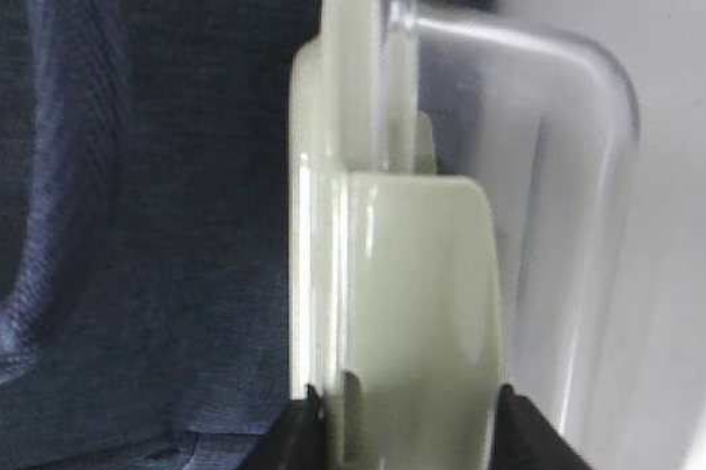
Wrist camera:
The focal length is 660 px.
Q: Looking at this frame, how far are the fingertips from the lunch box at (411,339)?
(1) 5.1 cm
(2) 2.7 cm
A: 2
